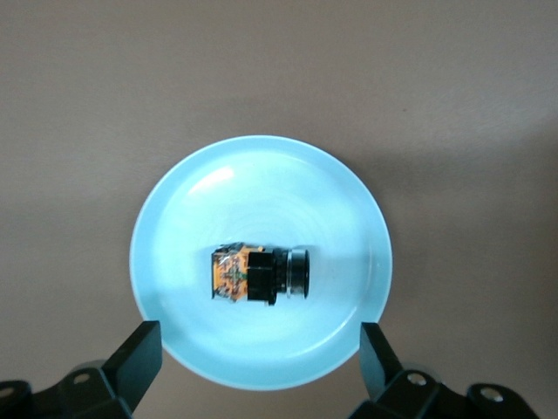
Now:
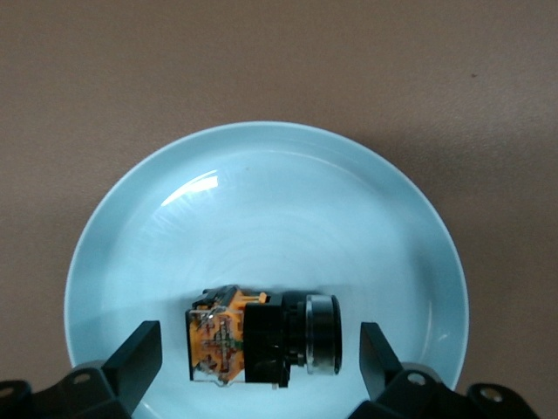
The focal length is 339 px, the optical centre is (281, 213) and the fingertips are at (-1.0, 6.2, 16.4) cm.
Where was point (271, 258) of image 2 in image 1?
[267, 225]
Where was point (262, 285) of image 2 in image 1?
[260, 243]
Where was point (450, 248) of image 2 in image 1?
[382, 224]
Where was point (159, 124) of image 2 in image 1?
[195, 132]
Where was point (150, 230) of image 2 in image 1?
[186, 203]
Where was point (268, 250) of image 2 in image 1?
[265, 220]
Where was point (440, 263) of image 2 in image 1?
[377, 235]
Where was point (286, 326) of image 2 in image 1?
[274, 267]
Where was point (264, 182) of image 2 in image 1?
[265, 174]
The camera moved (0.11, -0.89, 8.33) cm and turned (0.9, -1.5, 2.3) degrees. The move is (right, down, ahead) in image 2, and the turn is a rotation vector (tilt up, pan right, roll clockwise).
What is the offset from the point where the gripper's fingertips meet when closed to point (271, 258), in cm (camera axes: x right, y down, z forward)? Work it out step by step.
In image 1: (267, 225)
Lens distortion: small
Corrected for the turn = (267, 225) rotated by (-0.9, 1.5, -2.3) degrees = (276, 231)
Shift in y = 231 - 258 = -27 px
Pixels from centre = 231 - 213 = 18 px
Depth = (focal length · move down - pixels from centre · move ahead) / shift = (339 · (-0.89) - 18 · 8.33) / (-27) = (-301.71 - 149.94) / (-27) = -451.65 / (-27) = 16.7 cm
Right of the camera = (x - centre x) · depth / focal length = (271 - 281) · 16.7 / 339 = -0.5 cm
Down from the camera = (y - centre y) · depth / focal length = (258 - 213) · 16.7 / 339 = 2.2 cm
From the fingertips = (right, down, depth) - fingertips = (-0.5, 2.2, 16.7) - (-1.0, 6.2, 16.4) = (0.5, -4.0, 0.3) cm
Between the fingers? no
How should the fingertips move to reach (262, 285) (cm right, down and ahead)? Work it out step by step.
In image 1: (260, 243)
Lens distortion: small
Corrected for the turn = (260, 243) rotated by (-0.9, 1.5, -2.3) degrees = (270, 249)
Shift in y = 249 - 285 = -36 px
Pixels from centre = 249 - 213 = 36 px
Depth = (focal length · move down - pixels from centre · move ahead) / shift = (339 · (-0.89) - 36 · 8.33) / (-36) = (-301.71 - 299.88) / (-36) = -601.59 / (-36) = 16.7 cm
Right of the camera = (x - centre x) · depth / focal length = (262 - 281) · 16.7 / 339 = -0.9 cm
Down from the camera = (y - centre y) · depth / focal length = (285 - 213) · 16.7 / 339 = 3.5 cm
From the fingertips = (right, down, depth) - fingertips = (-0.9, 3.5, 16.7) - (-1.0, 6.2, 16.4) = (0.1, -2.7, 0.3) cm
Between the fingers? no
